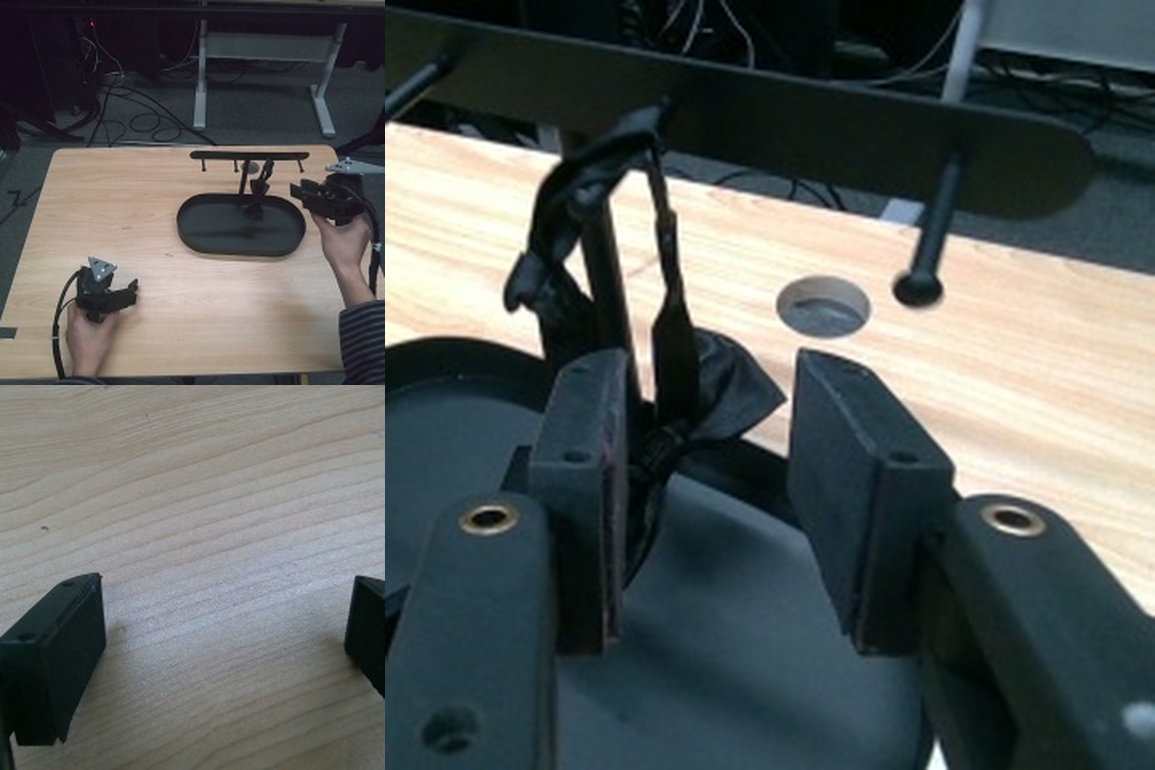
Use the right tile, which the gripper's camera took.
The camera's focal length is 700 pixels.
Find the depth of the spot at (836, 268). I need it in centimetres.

40.8

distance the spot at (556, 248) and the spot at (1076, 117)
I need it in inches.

74.7

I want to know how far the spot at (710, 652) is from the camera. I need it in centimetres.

25.7

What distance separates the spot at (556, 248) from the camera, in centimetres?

15.0

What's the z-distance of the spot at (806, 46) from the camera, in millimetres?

1648

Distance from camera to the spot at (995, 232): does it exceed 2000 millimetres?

No

